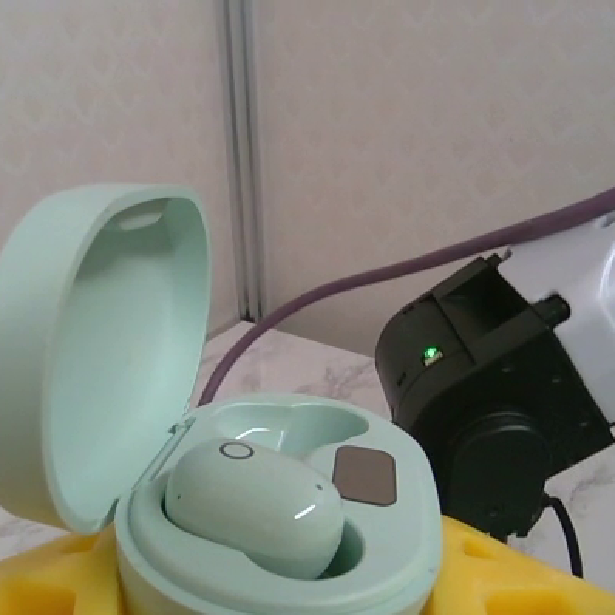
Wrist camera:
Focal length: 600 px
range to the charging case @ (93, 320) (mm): 83
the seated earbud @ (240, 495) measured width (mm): 12
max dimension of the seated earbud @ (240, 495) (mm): 21
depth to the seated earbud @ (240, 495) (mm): 66
